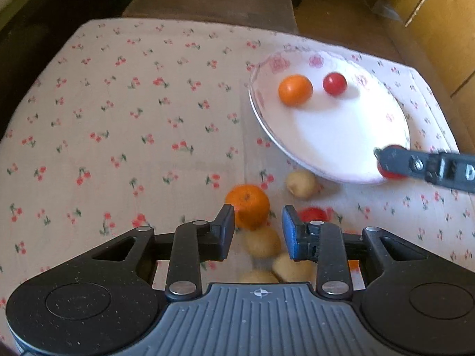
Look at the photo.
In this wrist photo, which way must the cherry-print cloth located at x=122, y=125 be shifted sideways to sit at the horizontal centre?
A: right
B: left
A
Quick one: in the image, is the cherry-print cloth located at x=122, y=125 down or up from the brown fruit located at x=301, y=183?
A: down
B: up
B
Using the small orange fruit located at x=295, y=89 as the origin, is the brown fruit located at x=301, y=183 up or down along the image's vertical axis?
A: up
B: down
B
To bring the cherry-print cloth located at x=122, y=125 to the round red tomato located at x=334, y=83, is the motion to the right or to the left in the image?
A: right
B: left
A
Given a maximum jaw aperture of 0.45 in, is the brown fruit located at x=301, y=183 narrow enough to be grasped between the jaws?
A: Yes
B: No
B
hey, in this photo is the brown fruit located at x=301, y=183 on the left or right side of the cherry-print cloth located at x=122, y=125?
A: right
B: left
A
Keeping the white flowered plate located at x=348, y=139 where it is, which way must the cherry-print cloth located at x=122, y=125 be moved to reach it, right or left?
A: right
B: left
A
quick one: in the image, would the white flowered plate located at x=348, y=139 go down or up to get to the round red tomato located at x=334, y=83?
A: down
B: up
B
